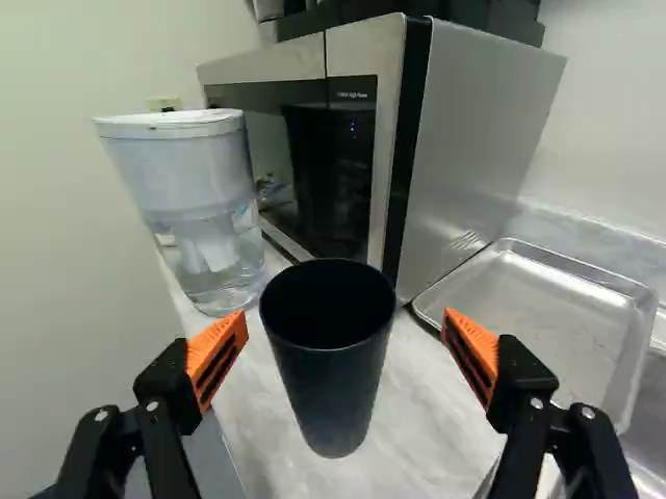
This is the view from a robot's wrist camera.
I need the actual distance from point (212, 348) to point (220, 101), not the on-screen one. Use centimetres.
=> 47.5cm
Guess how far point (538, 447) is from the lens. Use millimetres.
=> 87mm
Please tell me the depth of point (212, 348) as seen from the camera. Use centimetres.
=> 13.4cm
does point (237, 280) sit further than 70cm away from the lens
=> no
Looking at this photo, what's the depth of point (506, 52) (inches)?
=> 9.3in
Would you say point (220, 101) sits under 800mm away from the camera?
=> yes
